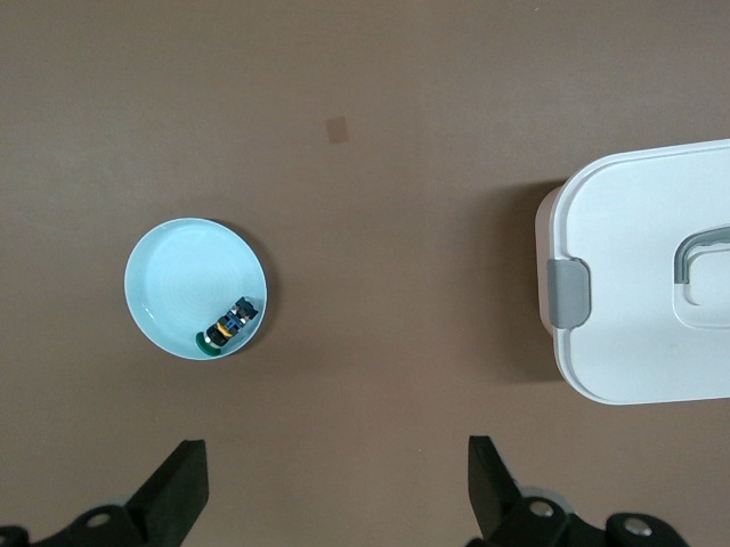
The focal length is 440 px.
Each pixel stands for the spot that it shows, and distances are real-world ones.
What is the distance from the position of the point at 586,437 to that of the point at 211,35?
2.292 ft

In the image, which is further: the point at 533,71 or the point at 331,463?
the point at 331,463

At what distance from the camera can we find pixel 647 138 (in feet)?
1.70

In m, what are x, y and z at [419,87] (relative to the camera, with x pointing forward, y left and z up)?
(0.522, -0.060, 0.227)

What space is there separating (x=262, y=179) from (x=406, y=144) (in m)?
0.18

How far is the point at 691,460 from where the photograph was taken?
587 millimetres

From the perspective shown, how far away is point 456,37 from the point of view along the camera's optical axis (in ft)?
1.68

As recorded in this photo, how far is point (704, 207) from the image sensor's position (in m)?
0.39

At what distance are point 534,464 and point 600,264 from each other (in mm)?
333

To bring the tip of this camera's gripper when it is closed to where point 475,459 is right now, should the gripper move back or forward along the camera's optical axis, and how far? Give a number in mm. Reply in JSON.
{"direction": "back", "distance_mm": 26}

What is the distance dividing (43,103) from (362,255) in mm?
441

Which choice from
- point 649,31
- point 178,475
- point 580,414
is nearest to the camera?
point 178,475

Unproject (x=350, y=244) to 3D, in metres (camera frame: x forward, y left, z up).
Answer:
(0.559, 0.023, 0.043)

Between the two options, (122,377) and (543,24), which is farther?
(122,377)

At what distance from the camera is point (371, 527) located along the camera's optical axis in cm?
62.9

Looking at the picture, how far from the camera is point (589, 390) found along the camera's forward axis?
1.375 feet

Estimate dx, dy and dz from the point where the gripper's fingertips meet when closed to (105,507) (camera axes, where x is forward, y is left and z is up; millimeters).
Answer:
(-57, 54, 6)

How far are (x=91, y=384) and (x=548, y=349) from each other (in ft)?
2.04

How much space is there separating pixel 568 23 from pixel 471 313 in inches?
14.10

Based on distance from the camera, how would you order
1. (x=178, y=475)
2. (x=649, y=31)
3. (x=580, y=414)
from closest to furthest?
(x=178, y=475) → (x=649, y=31) → (x=580, y=414)

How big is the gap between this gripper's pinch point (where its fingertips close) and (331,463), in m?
0.49

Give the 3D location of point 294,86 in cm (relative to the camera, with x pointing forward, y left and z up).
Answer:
(52.8, 8.9, 23.1)

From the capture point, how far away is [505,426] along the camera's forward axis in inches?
23.29

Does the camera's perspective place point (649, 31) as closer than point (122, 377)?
Yes

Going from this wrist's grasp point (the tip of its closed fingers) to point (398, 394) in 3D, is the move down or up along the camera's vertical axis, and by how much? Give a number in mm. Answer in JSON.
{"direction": "down", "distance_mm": 93}

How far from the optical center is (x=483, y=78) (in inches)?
20.35

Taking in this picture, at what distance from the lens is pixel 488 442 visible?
0.14 meters
